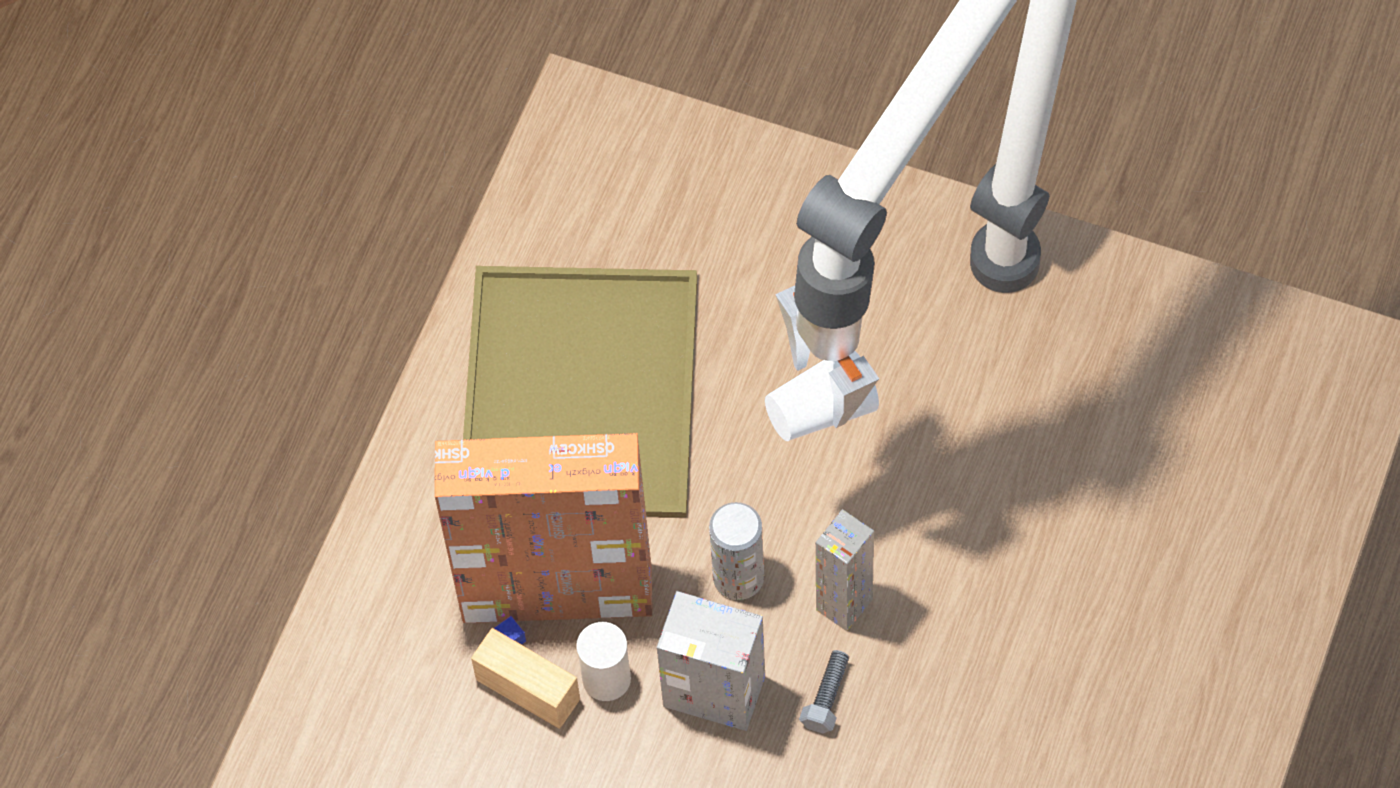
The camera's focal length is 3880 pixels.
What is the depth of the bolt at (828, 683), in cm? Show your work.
Physical span ≈ 8.8 cm
Edges: (813, 730), (840, 651)
Span in pixels = √((840 - 813)² + (730 - 651)²) = 83 px
Distance = focal length · physical span / span in pixels = 3880 · 8.8 / 83 = 411.4 cm
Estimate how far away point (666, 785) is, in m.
3.896
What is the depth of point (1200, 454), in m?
4.039
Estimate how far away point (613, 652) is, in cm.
386.5
